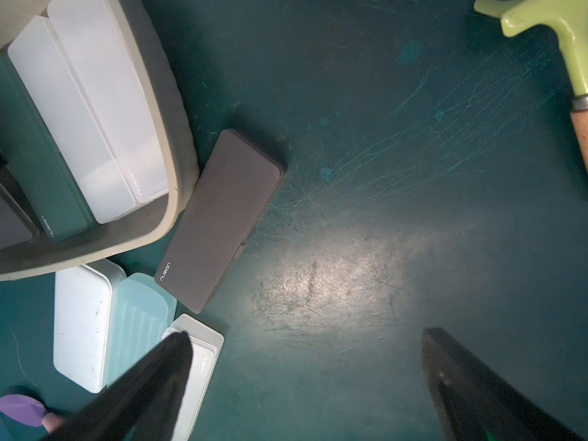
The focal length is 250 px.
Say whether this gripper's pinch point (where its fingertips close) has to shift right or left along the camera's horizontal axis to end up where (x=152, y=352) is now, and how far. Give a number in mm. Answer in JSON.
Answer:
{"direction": "left", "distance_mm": 49}

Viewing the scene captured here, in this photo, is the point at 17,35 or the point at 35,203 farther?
the point at 35,203

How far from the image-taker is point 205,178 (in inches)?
9.68

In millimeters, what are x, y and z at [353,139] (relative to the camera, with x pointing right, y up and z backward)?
(56, 70, -226)

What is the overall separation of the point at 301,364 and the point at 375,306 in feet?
0.39

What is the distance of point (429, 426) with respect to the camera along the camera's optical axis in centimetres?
28.9

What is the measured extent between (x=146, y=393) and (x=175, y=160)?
17.5 cm

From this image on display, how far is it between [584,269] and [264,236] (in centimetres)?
29.3

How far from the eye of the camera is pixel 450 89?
19.7 centimetres

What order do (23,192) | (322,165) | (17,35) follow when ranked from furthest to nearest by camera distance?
(23,192), (17,35), (322,165)

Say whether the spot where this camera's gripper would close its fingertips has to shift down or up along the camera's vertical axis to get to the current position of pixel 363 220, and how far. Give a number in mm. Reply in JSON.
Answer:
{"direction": "up", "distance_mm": 48}

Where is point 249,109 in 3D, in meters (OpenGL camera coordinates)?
(-0.043, 0.103, -0.242)

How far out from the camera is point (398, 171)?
0.735 ft

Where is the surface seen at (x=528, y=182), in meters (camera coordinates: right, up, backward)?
(0.198, 0.030, -0.202)

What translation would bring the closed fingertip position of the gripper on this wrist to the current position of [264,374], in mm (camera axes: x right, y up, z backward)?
(-41, -138, -231)

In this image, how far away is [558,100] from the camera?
18.2 cm

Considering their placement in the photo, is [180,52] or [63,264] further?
[63,264]

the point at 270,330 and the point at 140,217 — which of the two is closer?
the point at 140,217

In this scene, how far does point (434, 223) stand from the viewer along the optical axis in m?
0.23

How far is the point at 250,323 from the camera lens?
0.31 meters

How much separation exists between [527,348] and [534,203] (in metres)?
0.14

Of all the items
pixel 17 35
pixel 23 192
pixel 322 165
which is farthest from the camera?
pixel 23 192

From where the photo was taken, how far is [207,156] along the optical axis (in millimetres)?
266

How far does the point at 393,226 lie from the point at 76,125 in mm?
341

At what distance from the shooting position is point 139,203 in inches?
10.55

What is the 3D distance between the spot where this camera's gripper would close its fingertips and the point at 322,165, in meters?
0.17

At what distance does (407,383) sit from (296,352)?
129 mm
